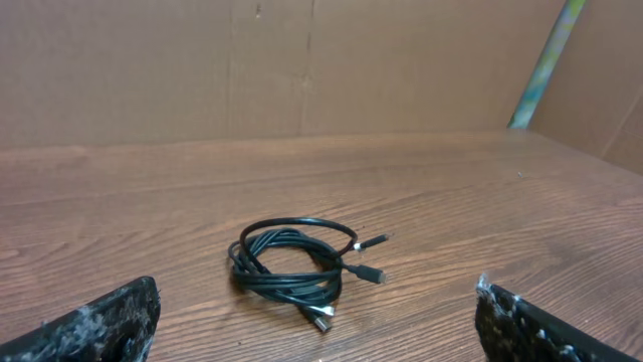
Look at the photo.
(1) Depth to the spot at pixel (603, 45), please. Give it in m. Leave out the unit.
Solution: 0.832
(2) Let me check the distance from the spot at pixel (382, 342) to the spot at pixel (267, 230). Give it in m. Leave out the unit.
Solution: 0.170
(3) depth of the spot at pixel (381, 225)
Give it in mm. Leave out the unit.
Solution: 437
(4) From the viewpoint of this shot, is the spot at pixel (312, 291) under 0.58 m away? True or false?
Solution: true
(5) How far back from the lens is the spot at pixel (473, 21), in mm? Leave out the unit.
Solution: 740
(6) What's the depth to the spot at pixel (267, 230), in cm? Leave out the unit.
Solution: 37.6
